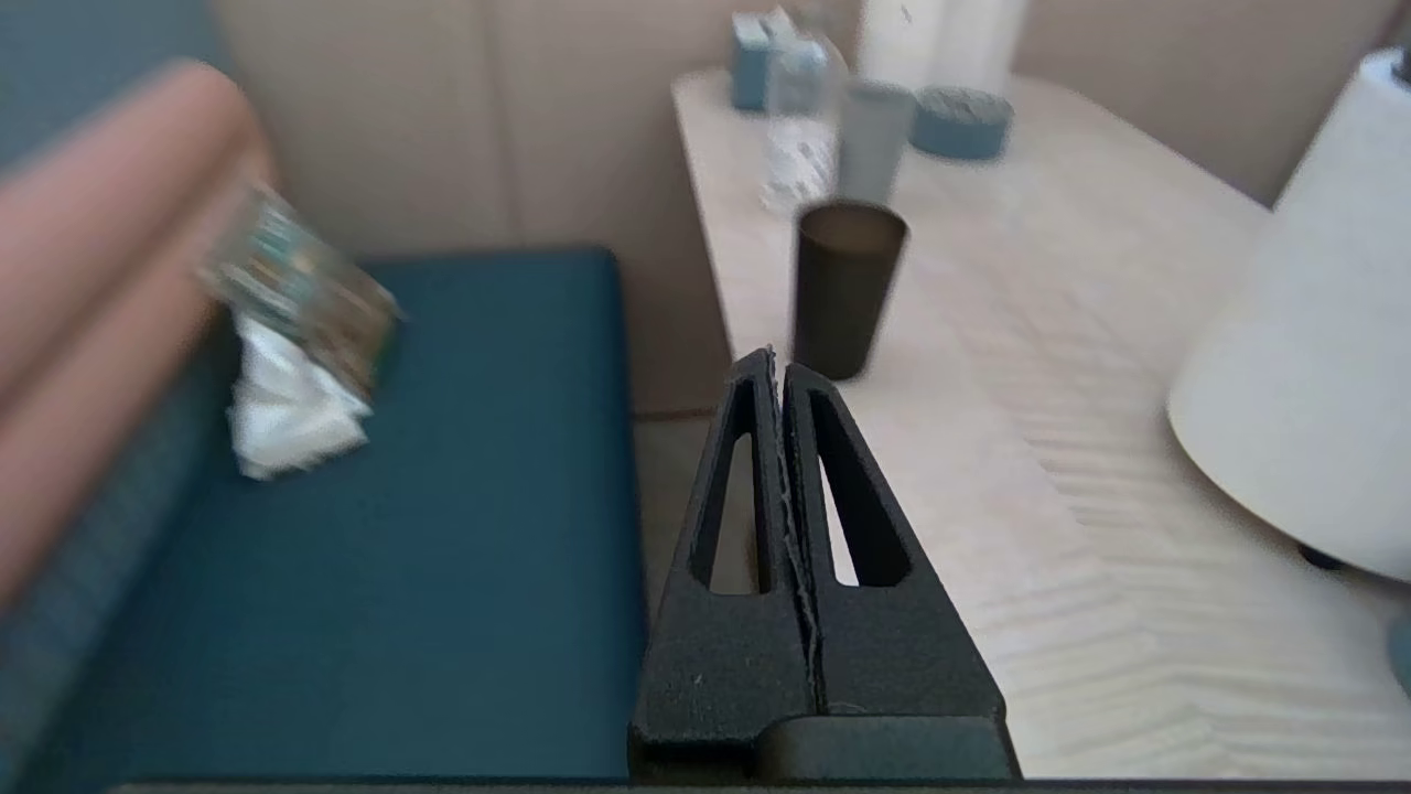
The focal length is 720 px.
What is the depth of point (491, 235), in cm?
129.3
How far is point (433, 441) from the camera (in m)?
0.873
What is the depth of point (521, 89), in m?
1.137
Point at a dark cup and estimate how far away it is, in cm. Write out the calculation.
Pixel: (850, 229)
Edges: (795, 272), (884, 301)
Apparent size = √((884 - 795)² + (301 - 272)²) = 94 px
Real size ≈ 6.3 cm
Depth = focal length × real size / apparent size = 720 × 6.3 / 94 = 48.3 cm
